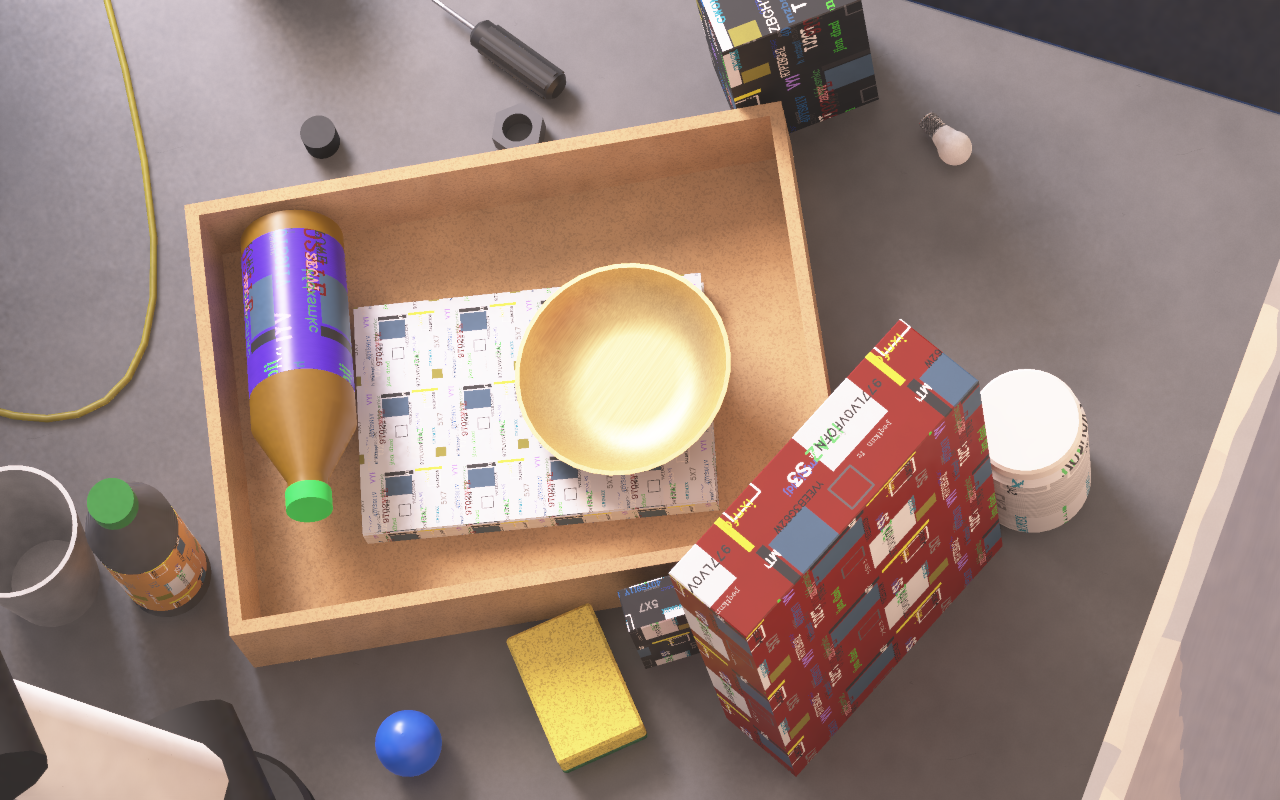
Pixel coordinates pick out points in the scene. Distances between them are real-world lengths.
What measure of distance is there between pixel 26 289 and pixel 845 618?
0.67 meters

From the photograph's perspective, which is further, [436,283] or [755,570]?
[436,283]

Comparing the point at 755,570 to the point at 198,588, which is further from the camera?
the point at 198,588

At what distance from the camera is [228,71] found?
2.92 meters

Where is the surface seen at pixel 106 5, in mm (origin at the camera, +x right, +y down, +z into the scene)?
(-369, -273, 2946)

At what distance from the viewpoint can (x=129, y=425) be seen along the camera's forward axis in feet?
9.34

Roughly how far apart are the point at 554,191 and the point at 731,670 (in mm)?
442

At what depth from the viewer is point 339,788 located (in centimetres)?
274.5

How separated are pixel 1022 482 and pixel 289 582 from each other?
49.4 cm

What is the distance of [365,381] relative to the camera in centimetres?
281.2

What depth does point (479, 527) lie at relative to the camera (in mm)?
2776

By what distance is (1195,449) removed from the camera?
9.019ft

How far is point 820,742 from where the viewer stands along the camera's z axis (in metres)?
2.70

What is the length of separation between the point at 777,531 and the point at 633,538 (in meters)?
0.36

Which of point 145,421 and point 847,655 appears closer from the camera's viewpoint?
point 847,655

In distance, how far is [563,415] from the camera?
278.0 cm

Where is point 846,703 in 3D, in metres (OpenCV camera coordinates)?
(0.130, 0.192, 2.689)
